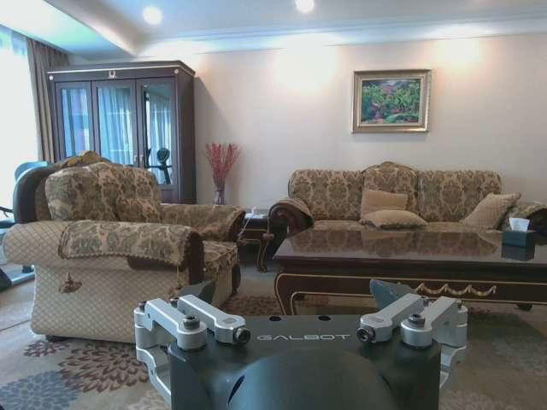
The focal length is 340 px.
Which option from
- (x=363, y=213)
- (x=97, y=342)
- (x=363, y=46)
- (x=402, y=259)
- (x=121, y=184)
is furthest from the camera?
(x=363, y=46)

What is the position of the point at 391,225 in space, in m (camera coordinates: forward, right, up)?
(2.711, 0.934, -0.131)

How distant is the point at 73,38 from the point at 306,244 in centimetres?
326.8

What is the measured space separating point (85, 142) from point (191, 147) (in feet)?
3.863

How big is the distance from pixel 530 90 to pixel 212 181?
3.416 m

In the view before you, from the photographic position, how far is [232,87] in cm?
374.0

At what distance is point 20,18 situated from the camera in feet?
9.763

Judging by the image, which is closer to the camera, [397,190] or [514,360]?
[514,360]

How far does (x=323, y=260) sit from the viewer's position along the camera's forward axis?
1628 millimetres

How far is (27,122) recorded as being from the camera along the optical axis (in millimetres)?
3484

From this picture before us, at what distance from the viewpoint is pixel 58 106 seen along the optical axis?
3695 millimetres

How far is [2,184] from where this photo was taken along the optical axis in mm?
3225

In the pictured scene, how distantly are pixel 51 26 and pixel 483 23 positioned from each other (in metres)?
4.162

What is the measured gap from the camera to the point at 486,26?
3335mm

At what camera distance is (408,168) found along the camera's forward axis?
3.408 m

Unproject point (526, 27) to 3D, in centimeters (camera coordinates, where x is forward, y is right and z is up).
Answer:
(328.6, 247.2, 178.9)

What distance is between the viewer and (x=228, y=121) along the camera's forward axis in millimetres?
3779

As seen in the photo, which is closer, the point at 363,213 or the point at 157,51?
the point at 363,213

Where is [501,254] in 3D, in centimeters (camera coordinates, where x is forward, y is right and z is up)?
(165.8, 112.2, -22.5)

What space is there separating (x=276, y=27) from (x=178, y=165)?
1.797m

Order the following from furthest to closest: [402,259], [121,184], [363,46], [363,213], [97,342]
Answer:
[363,46], [363,213], [121,184], [97,342], [402,259]

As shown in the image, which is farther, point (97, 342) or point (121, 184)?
point (121, 184)

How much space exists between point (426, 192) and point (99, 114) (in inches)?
137.70
